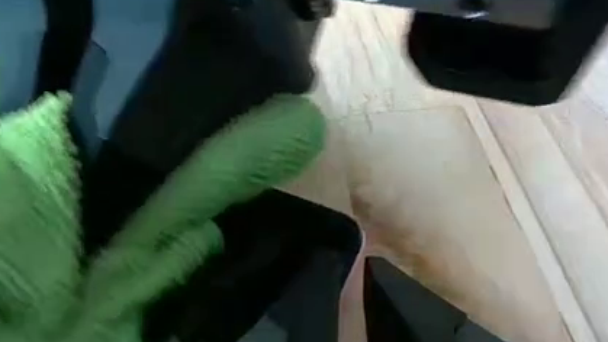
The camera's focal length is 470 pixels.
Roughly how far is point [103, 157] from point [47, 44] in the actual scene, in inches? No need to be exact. 1 inch
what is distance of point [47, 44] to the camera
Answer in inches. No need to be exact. 4 inches
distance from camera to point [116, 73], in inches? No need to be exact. 4 inches
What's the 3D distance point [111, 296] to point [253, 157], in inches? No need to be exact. 2 inches
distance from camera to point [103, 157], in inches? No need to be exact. 4 inches
